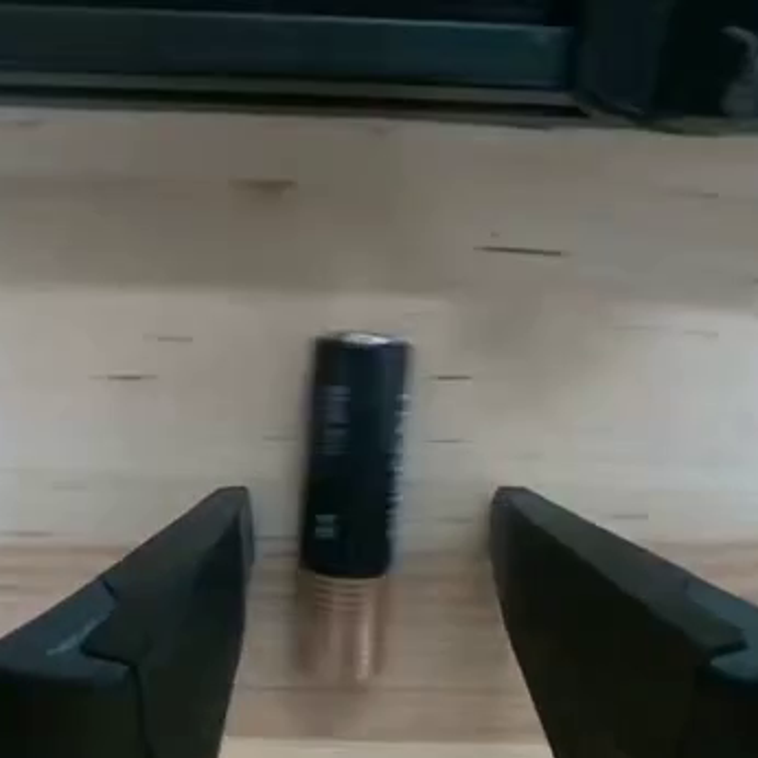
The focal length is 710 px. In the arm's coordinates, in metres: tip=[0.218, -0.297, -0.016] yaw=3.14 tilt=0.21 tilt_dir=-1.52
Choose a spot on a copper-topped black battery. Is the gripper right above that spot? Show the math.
Copper-topped black battery: at (358, 360)
Going straight down, the gripper lands at: (379, 518)
Offset right in the picture ≈ -0.004 m
Offset up in the picture ≈ 0.025 m
Picture right, in the arm's axes = (cos(yaw), sin(yaw)) = (cos(3.14), sin(3.14)) = (-1.000, 0.002)
Picture up, in the arm's axes = (-sin(yaw), cos(yaw)) = (-0.002, -1.000)
Move = offset right * picture right + offset up * picture up = -0.004 * (-1.000, 0.002) + 0.025 * (-0.002, -1.000) = (0.004, -0.025) m
Goal = tip + move = (0.218, -0.297) + (0.004, -0.025) = (0.222, -0.322) m
Distance to move = sqrt(0.004^2 + (-0.025)^2) = 0.025 m
Lined up (within 0.02 m)? 0.025 >= 0.02, so no
